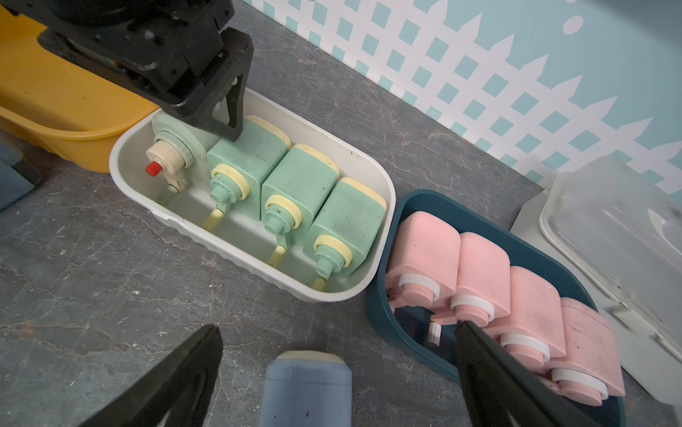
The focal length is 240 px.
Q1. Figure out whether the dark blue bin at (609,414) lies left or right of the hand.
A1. right

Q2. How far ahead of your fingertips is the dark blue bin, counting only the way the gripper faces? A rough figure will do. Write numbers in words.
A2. four centimetres

